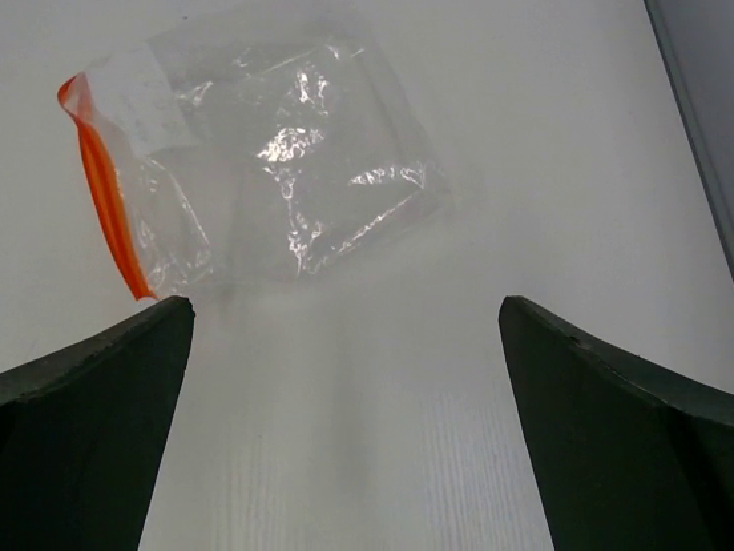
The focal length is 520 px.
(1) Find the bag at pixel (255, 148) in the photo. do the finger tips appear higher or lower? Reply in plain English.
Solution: In the photo, the finger tips appear lower than the bag at pixel (255, 148).
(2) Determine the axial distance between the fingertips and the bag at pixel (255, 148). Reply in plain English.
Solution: I'd say 26.2 cm.
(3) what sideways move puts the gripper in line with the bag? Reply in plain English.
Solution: Should be 8.2 cm to the left.
